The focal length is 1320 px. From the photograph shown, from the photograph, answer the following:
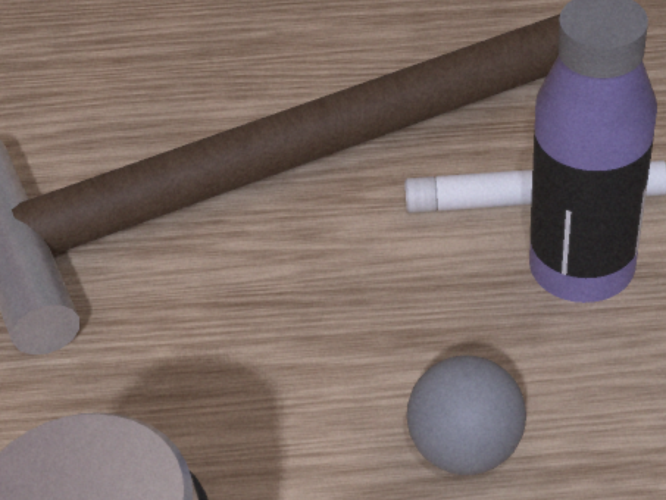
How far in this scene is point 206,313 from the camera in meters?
0.538

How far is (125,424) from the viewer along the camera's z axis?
365mm

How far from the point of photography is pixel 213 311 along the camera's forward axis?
1.766 feet

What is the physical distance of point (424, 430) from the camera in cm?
45.3

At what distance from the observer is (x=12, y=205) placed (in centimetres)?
55.4

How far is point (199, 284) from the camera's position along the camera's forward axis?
54.9 centimetres

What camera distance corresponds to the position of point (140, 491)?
34.9 centimetres

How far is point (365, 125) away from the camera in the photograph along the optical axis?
1.906 feet
